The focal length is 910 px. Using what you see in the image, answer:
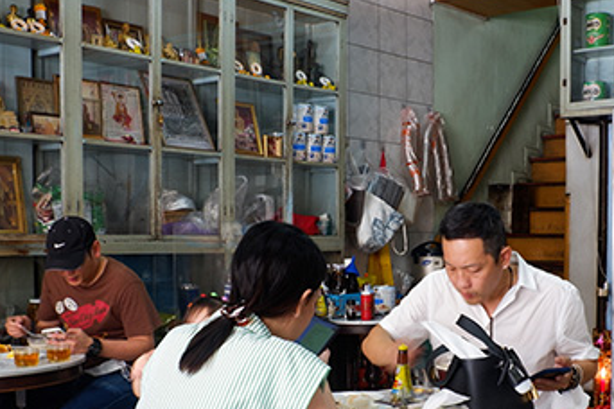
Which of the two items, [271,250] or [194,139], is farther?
[194,139]

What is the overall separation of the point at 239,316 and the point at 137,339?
2.59 meters

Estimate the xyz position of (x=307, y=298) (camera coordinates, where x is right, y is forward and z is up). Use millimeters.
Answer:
(3, 2197, -227)

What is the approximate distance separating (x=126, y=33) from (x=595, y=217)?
3.72 metres

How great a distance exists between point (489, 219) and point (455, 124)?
4797 mm

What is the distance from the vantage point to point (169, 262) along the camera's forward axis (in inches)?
222

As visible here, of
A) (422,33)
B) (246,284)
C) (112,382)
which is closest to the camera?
(246,284)

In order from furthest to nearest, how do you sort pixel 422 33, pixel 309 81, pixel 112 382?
pixel 422 33 → pixel 309 81 → pixel 112 382

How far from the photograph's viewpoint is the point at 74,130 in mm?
5049

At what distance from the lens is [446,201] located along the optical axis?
748 cm

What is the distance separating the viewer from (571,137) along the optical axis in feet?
22.8

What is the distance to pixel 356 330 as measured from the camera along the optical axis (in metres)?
5.73

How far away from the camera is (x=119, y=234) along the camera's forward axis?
5.29 m

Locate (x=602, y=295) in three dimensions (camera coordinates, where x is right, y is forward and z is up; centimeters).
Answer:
(224, 670, -68)

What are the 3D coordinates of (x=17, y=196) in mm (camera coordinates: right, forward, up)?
(-1482, 4946, 31)

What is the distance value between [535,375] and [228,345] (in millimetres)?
1212

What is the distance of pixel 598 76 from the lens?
668cm

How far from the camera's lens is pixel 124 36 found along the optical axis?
213 inches

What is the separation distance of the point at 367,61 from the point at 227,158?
5.63 ft

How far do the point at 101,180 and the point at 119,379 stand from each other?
1.21 metres

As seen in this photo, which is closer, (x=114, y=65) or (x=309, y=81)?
(x=114, y=65)

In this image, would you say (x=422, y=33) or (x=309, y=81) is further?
(x=422, y=33)

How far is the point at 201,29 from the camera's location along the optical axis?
228 inches
